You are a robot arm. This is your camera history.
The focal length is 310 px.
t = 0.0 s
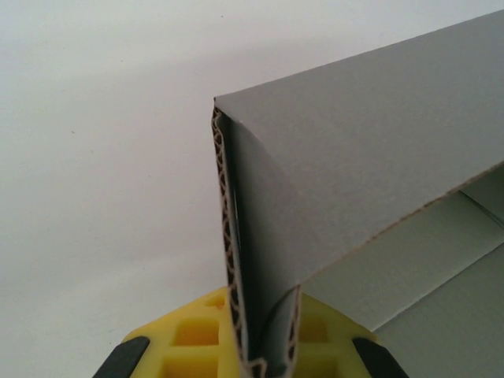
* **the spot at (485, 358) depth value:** 0.206m
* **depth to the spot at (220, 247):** 0.238m
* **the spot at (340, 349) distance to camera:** 0.064m
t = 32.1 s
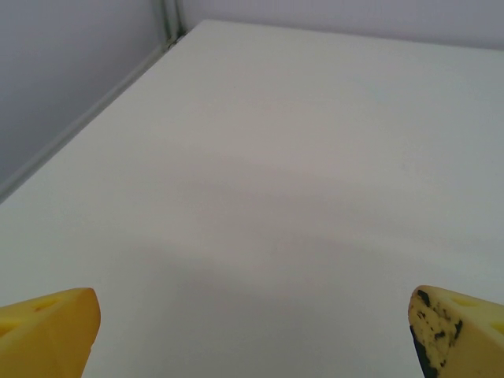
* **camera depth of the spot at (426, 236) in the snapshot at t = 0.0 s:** 0.237m
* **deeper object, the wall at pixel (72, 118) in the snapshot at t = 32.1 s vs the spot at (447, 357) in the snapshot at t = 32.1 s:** The wall at pixel (72, 118) in the snapshot at t = 32.1 s
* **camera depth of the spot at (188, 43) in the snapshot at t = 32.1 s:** 0.431m
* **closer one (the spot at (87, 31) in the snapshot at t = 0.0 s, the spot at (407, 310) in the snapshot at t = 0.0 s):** The spot at (407, 310) in the snapshot at t = 0.0 s
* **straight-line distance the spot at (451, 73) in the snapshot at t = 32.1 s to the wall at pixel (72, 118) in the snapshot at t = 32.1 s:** 0.441m
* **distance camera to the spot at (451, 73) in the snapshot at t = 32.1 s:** 0.359m
